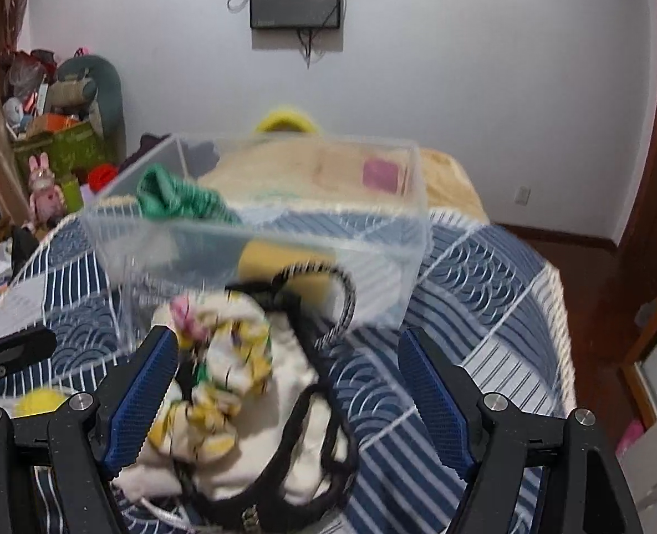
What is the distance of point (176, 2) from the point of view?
1.142 m

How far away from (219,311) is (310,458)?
84mm

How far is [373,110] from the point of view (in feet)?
4.753

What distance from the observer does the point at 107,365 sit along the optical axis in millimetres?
206

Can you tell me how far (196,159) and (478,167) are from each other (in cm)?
156.8

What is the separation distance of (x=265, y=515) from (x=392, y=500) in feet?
0.233

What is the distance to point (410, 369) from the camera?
4.11 inches

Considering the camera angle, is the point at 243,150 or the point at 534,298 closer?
the point at 534,298

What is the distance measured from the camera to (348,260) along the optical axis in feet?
0.634

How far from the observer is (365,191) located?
334 millimetres

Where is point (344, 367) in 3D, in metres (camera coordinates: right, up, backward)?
(0.011, -0.063, -0.211)

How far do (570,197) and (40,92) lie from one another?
9.668 feet

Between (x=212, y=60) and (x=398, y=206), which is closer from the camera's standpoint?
(x=398, y=206)

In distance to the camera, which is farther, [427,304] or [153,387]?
[427,304]

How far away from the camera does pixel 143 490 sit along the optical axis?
129 mm

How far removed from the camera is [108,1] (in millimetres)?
1090

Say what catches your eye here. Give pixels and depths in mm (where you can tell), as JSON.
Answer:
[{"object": "floral cloth", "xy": [223, 366], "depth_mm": 138}, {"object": "sponge", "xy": [273, 261], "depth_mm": 203}, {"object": "white cloth", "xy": [301, 466], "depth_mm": 142}, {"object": "bin", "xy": [406, 233]}, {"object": "knit", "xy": [179, 200], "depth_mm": 217}, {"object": "black strap", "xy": [328, 438], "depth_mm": 155}]

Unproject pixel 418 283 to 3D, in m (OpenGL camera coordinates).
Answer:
(0.069, -0.013, -0.257)
